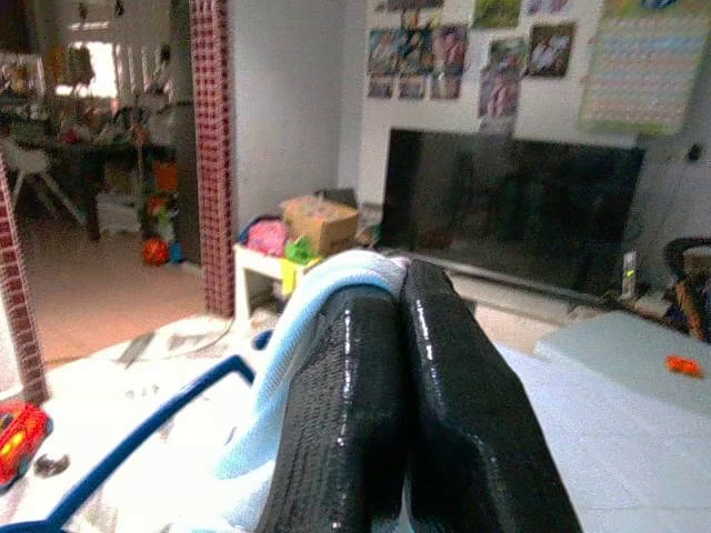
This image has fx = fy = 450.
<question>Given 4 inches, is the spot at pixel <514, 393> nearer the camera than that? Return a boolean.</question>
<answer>true</answer>
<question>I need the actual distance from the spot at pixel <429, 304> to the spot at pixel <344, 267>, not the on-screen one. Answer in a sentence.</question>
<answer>The distance separating the spot at pixel <429, 304> and the spot at pixel <344, 267> is roughly 0.8 inches.</answer>
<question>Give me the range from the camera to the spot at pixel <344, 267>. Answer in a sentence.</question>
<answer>The camera is separated from the spot at pixel <344, 267> by 3.5 inches.</answer>
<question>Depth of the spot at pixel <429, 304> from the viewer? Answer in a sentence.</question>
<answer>The spot at pixel <429, 304> has a depth from the camera of 3.0 inches.</answer>
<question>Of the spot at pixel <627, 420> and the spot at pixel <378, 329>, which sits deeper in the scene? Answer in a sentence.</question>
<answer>When the spot at pixel <627, 420> and the spot at pixel <378, 329> are compared by camera distance, the farther is the spot at pixel <627, 420>.</answer>
